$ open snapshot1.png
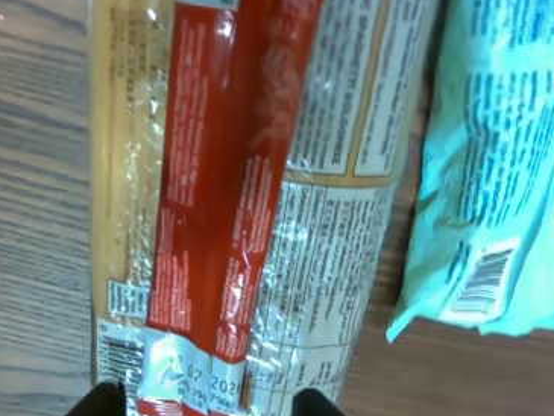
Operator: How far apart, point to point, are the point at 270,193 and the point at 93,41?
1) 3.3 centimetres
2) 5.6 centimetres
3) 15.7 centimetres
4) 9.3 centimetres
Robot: 2)
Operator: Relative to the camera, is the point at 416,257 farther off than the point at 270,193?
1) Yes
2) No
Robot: 1)
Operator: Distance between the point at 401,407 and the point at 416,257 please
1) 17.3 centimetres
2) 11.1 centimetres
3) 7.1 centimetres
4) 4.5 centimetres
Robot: 3)
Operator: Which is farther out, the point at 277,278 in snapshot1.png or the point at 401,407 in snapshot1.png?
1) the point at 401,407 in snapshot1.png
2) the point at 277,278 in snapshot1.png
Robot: 1)
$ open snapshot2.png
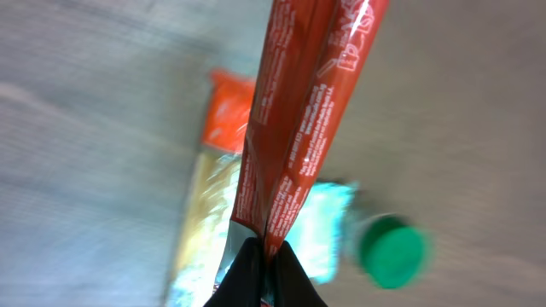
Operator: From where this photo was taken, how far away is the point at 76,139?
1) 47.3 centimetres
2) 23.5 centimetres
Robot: 2)
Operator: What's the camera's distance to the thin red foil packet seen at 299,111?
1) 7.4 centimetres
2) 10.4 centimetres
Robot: 1)
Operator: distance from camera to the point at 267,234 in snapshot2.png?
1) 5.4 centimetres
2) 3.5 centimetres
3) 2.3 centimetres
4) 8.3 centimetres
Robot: 4)
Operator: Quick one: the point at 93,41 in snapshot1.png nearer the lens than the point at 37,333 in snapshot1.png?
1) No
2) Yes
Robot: 2)
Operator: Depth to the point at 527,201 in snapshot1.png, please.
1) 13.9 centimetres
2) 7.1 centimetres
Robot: 1)
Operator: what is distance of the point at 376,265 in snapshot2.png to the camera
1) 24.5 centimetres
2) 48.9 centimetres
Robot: 1)
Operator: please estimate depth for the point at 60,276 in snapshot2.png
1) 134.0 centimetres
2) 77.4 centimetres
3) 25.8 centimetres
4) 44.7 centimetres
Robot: 3)
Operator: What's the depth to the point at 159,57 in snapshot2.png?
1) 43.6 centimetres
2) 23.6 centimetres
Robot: 2)
